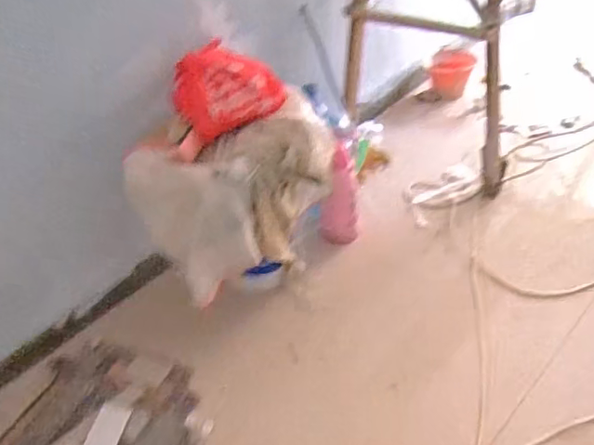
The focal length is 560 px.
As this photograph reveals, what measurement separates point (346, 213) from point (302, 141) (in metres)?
0.449

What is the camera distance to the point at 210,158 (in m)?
1.552

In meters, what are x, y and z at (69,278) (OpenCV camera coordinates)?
(-0.748, 0.183, 1.808)

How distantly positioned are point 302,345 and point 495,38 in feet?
4.070

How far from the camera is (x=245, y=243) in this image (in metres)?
1.685

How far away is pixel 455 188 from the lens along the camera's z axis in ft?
7.710

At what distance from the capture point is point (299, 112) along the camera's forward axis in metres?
1.665

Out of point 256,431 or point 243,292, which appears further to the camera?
point 243,292

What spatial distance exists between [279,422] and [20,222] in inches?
38.52

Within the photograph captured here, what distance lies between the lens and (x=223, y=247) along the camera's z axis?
5.512ft

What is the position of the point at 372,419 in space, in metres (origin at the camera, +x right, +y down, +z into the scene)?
(0.213, 0.560, 1.598)

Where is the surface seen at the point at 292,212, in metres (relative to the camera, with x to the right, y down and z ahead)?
(-0.015, -0.032, 1.768)

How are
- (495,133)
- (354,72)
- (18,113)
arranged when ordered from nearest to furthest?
(18,113), (495,133), (354,72)

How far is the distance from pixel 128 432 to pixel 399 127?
1.836 meters

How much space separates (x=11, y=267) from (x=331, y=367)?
1035 mm

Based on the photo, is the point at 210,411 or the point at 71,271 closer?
the point at 210,411

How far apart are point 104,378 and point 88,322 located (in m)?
0.229

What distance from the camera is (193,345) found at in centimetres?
175.8

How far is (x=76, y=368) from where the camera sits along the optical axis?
68.77 inches

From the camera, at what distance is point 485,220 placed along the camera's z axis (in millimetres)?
2345

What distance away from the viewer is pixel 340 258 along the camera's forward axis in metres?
2.043

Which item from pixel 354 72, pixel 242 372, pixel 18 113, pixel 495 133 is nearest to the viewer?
pixel 18 113

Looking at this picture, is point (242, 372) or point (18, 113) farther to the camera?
point (242, 372)
